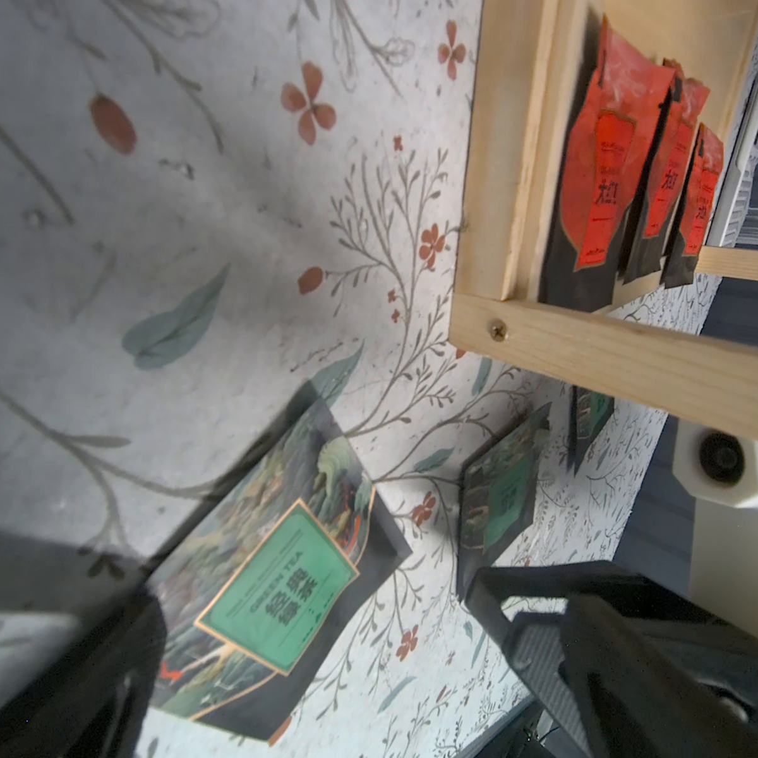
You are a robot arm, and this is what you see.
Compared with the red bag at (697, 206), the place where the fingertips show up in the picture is lower.
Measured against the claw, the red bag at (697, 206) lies right.
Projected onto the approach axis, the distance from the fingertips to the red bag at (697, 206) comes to 22.5 centimetres.
